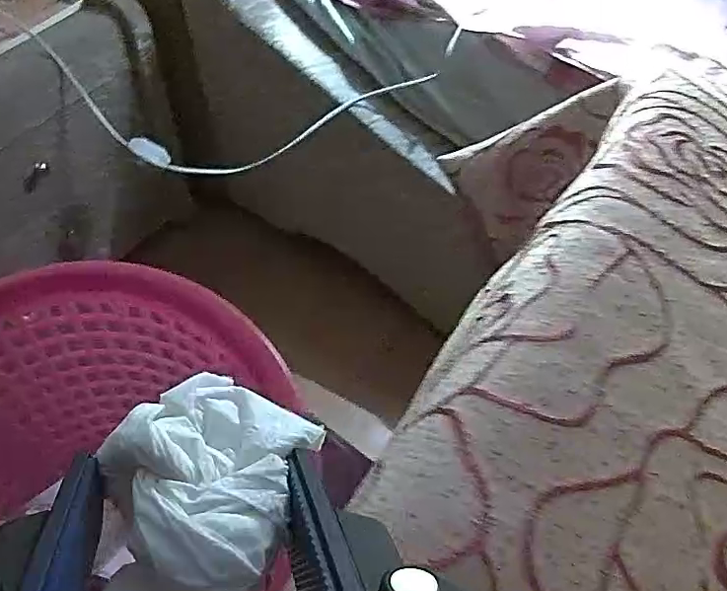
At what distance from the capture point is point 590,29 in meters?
0.61

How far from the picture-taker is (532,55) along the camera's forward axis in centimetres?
60.9

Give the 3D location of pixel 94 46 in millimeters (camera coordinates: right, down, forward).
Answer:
(-337, -338, 702)

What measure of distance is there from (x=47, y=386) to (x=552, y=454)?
24.5 centimetres

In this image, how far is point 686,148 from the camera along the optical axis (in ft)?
0.69

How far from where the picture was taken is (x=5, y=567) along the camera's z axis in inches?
2.82

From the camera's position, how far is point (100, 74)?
0.72m

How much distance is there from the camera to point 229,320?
0.23 m

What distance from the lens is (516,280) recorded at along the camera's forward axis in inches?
7.33

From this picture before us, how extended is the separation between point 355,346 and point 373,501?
74.8cm

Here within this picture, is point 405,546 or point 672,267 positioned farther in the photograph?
point 672,267

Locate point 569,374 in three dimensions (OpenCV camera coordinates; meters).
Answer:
(0.054, 0.019, 0.150)

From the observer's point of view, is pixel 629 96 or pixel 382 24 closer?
pixel 629 96

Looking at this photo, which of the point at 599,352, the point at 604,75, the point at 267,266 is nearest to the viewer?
the point at 599,352

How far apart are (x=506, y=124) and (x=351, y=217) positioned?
265 mm

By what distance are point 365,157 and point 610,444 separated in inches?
24.98

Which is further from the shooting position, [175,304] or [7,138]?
[7,138]

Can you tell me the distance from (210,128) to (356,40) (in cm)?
29.3

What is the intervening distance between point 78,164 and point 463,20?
54.4 centimetres

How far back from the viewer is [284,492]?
0.11 m

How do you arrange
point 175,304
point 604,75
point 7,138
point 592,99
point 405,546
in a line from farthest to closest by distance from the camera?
point 7,138 → point 604,75 → point 592,99 → point 175,304 → point 405,546

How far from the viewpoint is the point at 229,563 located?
9.5 centimetres

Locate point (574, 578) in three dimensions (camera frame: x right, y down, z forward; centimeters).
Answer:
(5.1, 6.0, 12.0)
